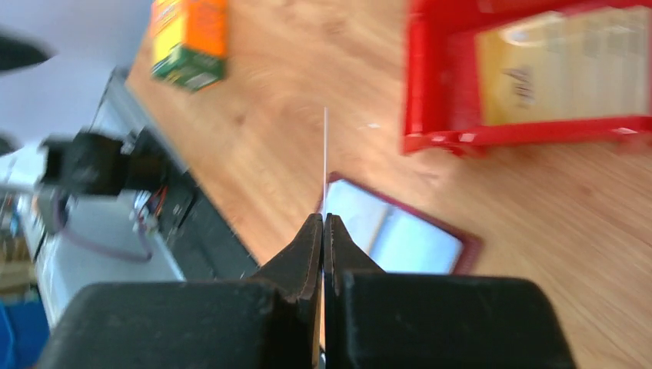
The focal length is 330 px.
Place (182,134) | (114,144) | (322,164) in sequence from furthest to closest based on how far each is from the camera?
(182,134) → (114,144) → (322,164)

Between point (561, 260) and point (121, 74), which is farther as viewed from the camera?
point (121, 74)

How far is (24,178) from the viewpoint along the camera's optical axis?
392 mm

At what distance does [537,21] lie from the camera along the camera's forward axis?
24.2 cm

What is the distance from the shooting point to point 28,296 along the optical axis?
273.5 cm

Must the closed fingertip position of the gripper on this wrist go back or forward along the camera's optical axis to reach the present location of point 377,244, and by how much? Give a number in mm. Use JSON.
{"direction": "forward", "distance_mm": 151}

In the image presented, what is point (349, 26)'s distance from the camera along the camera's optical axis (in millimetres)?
348

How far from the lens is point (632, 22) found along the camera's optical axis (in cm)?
21.3

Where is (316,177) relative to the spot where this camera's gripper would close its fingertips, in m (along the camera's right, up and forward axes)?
(-0.001, 0.024, 0.209)

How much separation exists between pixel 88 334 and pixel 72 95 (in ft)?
2.603

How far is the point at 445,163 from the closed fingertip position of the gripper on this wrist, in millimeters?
175

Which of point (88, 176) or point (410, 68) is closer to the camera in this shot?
point (410, 68)

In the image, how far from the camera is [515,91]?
0.811 feet

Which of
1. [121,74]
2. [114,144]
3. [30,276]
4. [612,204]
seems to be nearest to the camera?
[612,204]

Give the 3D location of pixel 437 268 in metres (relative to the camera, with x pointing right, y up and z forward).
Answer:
(0.092, -0.068, 0.262)

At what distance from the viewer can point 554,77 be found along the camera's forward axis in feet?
0.765

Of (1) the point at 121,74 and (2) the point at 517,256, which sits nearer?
(2) the point at 517,256

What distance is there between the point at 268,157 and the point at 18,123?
555mm

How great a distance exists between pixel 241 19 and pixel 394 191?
32.9 cm

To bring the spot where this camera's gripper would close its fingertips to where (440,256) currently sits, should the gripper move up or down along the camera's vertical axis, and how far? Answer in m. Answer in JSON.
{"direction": "down", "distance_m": 0.041}

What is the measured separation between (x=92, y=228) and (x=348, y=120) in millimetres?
614

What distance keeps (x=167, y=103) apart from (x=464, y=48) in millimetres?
465

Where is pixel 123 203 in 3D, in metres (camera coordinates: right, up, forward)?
(-0.364, -0.037, 0.598)

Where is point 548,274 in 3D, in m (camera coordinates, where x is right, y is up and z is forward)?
(0.162, -0.065, 0.234)

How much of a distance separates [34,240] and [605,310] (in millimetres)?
1164

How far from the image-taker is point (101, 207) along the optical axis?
65.1 centimetres

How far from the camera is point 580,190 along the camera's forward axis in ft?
0.743
